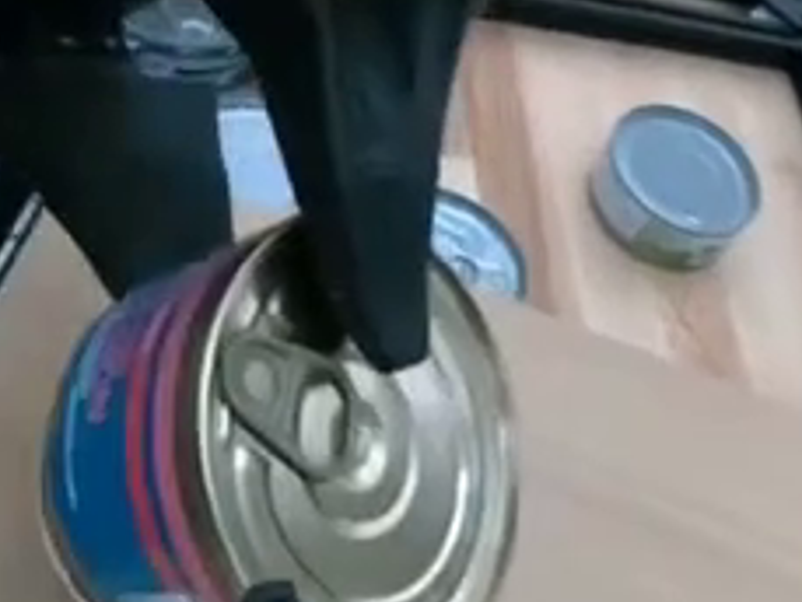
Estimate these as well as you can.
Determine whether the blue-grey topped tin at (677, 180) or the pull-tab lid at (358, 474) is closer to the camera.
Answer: pull-tab lid
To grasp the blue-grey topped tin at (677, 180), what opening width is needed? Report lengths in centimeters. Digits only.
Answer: 8.3
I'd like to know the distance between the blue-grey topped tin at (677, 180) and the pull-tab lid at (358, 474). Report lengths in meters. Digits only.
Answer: 0.425
